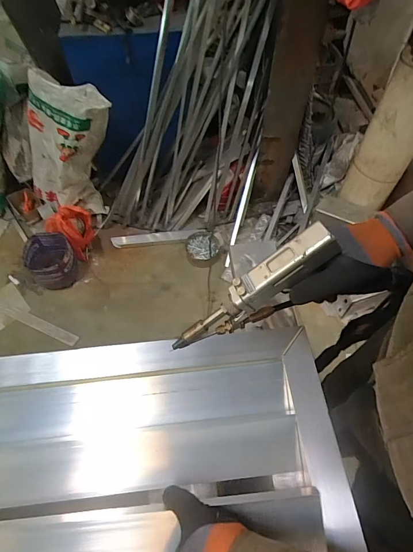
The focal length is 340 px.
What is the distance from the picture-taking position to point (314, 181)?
168.6cm

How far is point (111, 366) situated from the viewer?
1.769 feet

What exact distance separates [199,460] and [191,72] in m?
1.351

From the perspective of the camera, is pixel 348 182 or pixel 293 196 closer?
pixel 348 182

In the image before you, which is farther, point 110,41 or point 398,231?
point 110,41

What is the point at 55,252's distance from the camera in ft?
5.061

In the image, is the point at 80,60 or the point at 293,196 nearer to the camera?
the point at 80,60

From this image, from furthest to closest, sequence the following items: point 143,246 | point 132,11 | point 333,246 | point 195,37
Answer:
point 143,246 → point 195,37 → point 132,11 → point 333,246

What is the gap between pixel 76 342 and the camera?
141.1 centimetres

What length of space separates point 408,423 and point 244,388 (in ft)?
0.993

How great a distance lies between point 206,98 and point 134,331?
108.7cm

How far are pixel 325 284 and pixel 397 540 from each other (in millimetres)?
405

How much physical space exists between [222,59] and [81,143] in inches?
29.74

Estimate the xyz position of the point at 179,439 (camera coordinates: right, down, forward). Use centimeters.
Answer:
(-3.9, 23.8, 49.1)

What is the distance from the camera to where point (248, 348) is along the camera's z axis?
56.0 centimetres

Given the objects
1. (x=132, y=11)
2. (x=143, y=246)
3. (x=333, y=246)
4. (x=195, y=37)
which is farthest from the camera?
(x=143, y=246)

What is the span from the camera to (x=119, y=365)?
21.26 inches

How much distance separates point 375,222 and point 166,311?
3.861ft

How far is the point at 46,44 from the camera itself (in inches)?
54.39

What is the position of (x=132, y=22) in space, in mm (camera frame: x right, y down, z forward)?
(-283, -959, 1278)

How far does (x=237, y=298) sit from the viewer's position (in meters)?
0.403

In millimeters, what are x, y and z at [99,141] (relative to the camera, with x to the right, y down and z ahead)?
(-444, -556, 1393)

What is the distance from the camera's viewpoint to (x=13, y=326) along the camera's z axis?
4.683 ft
